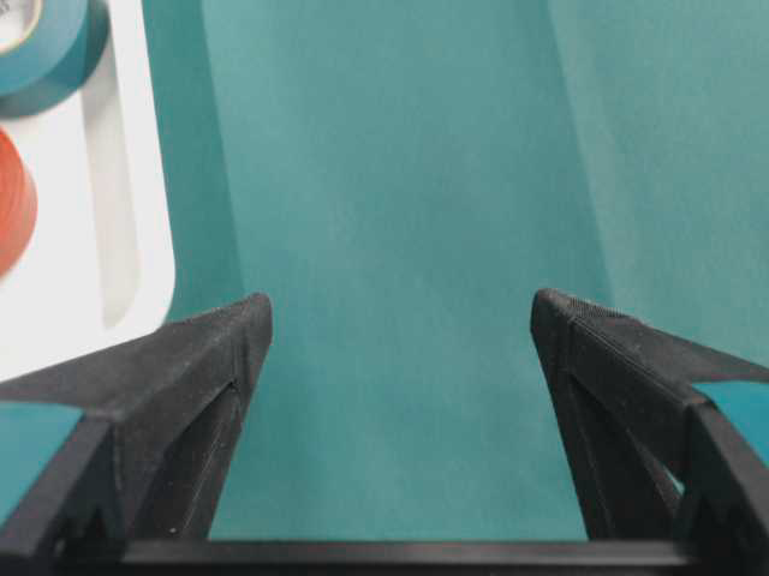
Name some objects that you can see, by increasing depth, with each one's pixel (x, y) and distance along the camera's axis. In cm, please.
white plastic tray: [96, 270]; 27.9 cm
blue tape roll: [66, 42]; 28.1 cm

